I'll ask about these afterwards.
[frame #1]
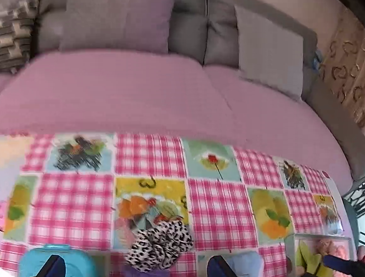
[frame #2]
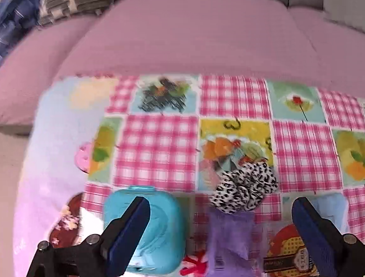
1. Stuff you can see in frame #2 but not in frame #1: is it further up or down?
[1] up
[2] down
2
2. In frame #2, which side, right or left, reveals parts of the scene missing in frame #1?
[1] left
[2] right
1
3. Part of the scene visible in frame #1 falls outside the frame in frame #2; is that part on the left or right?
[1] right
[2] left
1
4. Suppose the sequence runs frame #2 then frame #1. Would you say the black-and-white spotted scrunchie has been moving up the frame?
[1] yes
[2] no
2
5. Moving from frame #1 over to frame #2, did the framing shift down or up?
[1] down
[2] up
1
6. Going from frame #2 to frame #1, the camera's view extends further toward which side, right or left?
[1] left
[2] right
2
